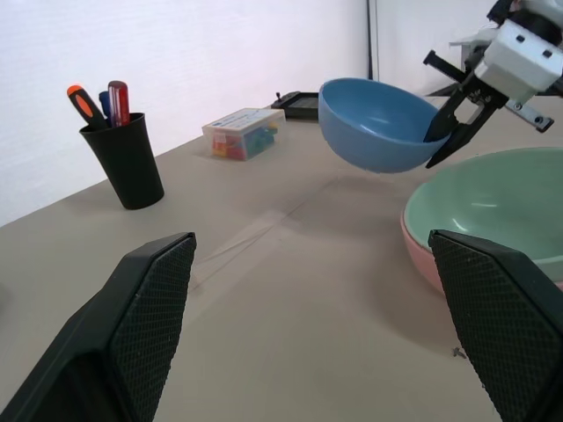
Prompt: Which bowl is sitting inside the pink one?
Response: The green bowl is sitting inside the pink one.

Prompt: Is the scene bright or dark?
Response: Bright

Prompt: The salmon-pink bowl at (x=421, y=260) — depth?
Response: approx. 23.7 centimetres

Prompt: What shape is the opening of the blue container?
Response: Round or oval

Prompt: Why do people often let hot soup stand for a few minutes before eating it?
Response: They let it cool so that it doesn't burn their mouth.

